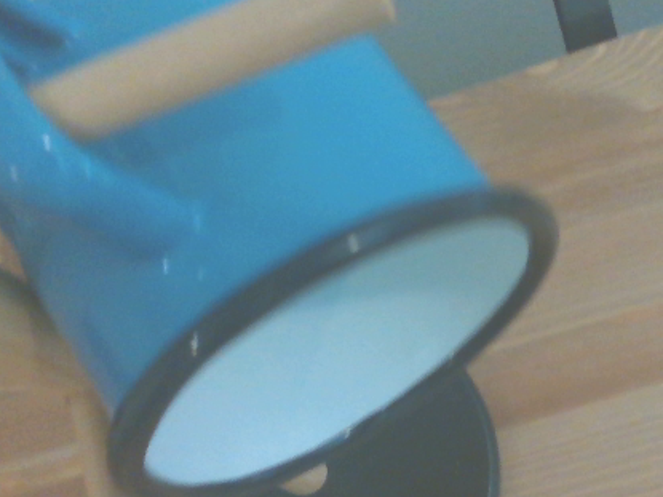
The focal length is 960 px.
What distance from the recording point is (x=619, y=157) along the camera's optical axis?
1.414ft

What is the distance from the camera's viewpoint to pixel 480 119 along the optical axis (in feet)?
1.49

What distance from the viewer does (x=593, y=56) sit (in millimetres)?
453

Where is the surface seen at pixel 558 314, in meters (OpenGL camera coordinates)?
(0.098, -0.028, -0.411)

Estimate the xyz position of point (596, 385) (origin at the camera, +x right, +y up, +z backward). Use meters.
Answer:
(0.110, -0.057, -0.395)

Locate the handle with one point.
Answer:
[63, 143]

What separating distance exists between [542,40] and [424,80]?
0.395 feet

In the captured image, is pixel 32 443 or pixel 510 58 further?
pixel 510 58

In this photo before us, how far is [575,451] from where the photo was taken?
0.39 metres

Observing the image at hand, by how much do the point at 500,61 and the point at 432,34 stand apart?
0.313 feet

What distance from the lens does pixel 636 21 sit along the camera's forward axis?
95.8 cm

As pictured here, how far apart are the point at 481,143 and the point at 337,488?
0.17m

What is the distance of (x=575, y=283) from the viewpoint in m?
0.41

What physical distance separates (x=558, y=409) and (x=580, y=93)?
150 mm

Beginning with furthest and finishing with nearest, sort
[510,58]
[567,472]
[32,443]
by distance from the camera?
[510,58] > [32,443] > [567,472]

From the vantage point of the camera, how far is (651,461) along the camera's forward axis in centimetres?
37.9

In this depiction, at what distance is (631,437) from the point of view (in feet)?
1.26

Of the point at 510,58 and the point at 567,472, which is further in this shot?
the point at 510,58
